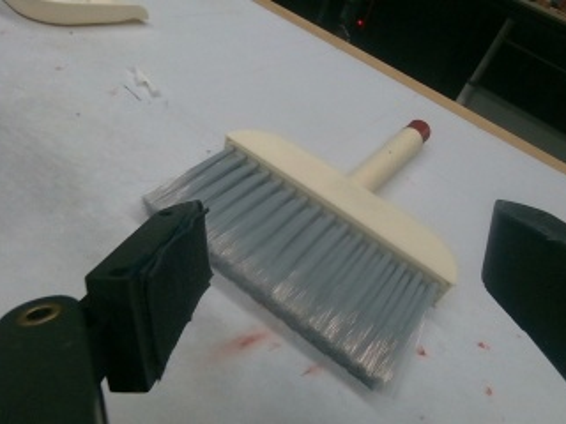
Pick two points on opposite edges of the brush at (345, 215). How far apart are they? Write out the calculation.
Actual span ≈ 15.7 cm
Edges: (239, 130), (443, 294)
Span in pixels = √((443 - 239)² + (294 - 130)²) = 262 px
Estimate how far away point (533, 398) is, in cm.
19.5
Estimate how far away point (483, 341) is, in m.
0.212
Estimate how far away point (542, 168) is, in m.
0.409
